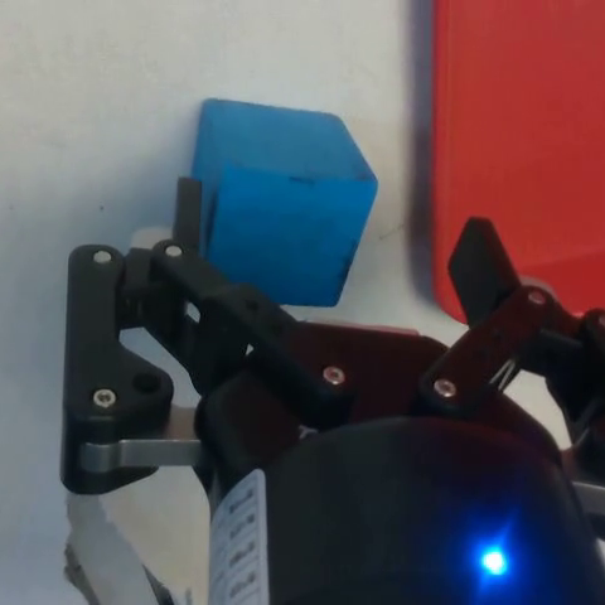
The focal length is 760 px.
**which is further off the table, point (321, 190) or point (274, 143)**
Point (321, 190)

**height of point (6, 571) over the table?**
0.0 cm

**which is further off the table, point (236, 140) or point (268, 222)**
Point (268, 222)

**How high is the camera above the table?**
24.7 cm

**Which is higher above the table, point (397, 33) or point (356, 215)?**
Point (356, 215)

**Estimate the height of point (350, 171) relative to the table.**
4.7 cm

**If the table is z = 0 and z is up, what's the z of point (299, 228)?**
5.3 cm

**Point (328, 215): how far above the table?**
5.3 cm

